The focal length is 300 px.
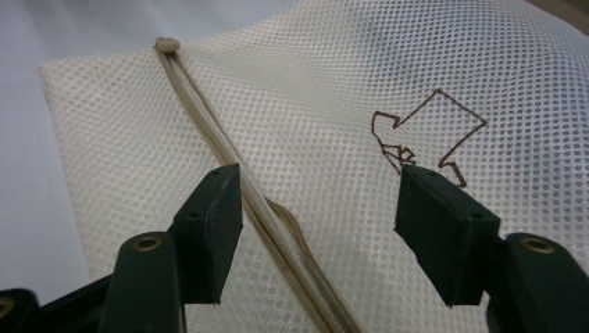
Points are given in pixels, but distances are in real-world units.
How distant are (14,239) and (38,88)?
0.09m

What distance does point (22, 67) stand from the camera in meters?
0.18

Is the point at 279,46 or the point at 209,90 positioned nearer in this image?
the point at 209,90

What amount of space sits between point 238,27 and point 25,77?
0.14 metres

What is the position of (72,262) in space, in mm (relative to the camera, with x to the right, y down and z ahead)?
(-94, 41, 127)

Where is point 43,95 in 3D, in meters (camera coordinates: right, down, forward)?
(-0.141, -0.040, 0.169)

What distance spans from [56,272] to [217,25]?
0.19m

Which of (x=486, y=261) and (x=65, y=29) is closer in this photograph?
(x=486, y=261)

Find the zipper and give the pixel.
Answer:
(229, 160)

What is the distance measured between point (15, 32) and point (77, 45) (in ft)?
0.12

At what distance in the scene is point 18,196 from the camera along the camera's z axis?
0.14m

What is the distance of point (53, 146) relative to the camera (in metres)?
0.15

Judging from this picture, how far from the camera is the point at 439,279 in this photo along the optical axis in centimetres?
8.3

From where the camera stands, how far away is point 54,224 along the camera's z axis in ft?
0.44

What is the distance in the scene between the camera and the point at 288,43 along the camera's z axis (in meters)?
0.23

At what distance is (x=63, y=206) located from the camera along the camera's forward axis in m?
0.14

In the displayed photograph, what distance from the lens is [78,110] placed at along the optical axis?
0.17 m

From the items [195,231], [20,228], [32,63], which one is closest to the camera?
[195,231]
